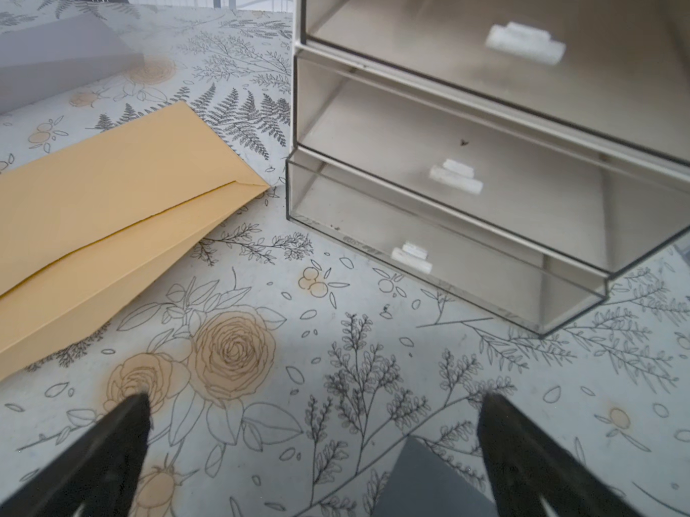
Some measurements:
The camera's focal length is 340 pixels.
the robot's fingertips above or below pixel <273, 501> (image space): Above
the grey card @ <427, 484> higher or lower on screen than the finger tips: Lower
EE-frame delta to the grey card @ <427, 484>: Right 0.04 meters / down 0.06 meters / forward 0.01 meters
